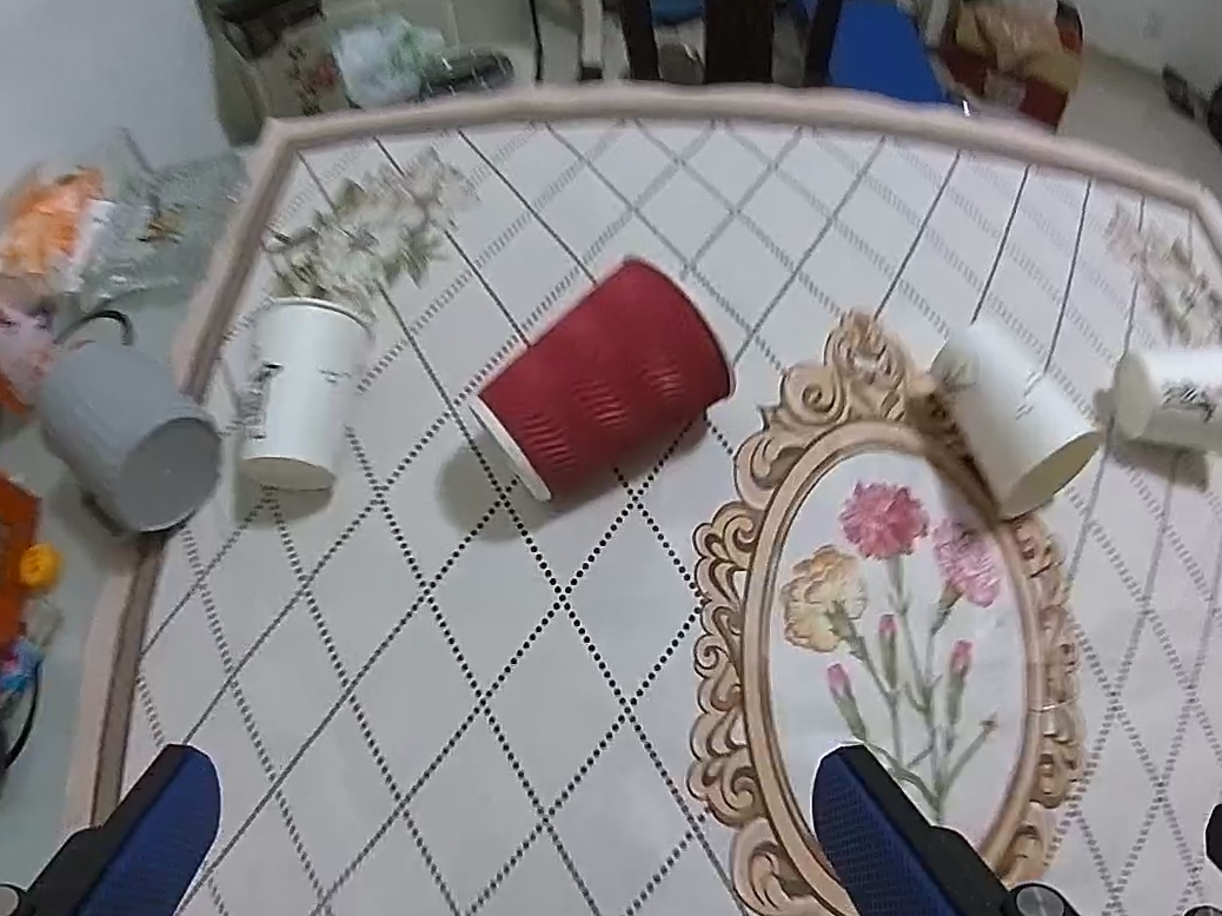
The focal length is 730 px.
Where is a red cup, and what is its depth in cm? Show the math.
Location: (626, 364)
Edges: (503, 455), (698, 312)
Size in the image = √((698 - 503)² + (455 - 312)²) = 242 px
Actual size ≈ 11.0 cm
Distance = focal length × actual size / size in the image = 730 × 11.0 / 242 = 33.2 cm
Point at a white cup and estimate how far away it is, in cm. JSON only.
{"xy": [1033, 438], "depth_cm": 28.0}
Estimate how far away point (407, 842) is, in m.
0.317
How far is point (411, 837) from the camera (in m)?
0.318
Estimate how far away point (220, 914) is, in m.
0.314
